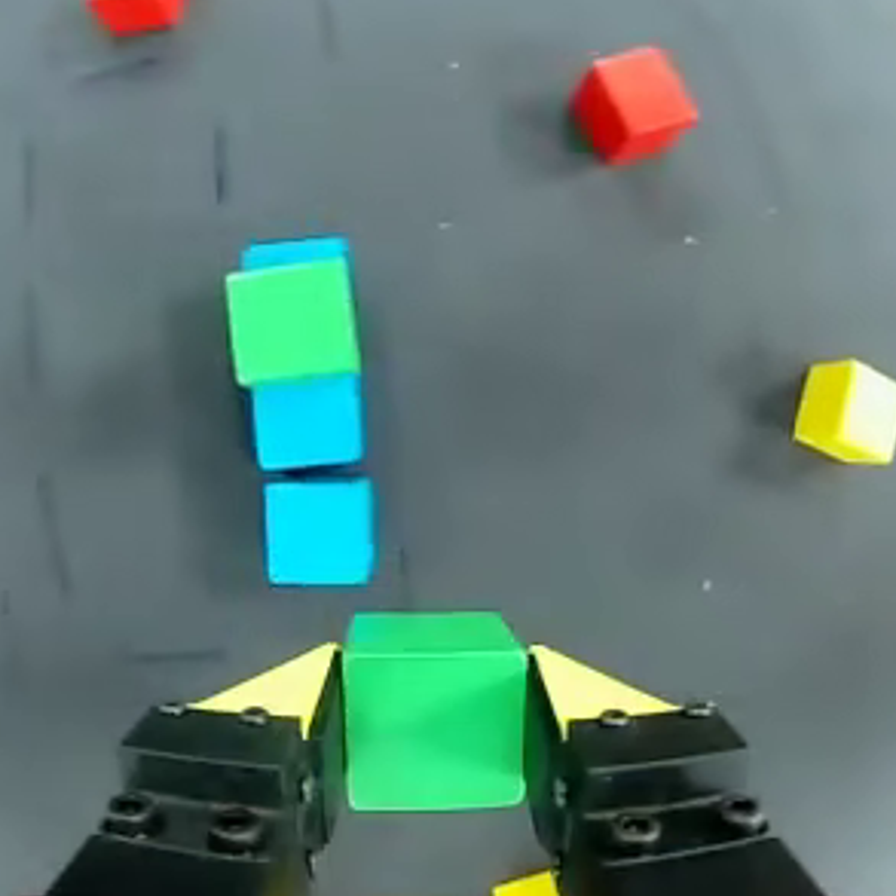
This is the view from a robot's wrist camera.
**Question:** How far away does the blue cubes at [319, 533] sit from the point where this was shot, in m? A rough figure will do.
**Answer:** about 0.19m

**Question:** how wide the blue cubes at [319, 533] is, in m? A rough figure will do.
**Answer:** about 0.03m

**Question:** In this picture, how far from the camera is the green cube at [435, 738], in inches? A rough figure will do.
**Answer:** about 4in

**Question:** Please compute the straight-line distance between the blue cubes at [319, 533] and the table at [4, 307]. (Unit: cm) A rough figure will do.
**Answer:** about 16cm

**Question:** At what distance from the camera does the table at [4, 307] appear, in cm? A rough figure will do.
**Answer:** about 21cm

